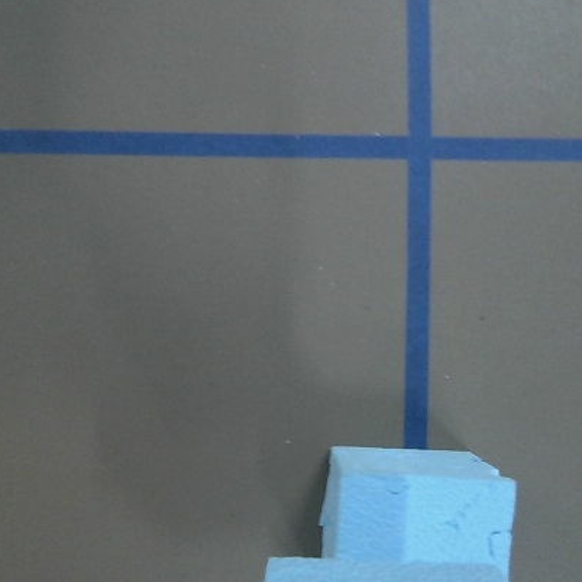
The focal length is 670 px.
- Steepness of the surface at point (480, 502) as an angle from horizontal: 2 degrees
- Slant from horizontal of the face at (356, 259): 0 degrees
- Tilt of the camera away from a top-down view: 5 degrees
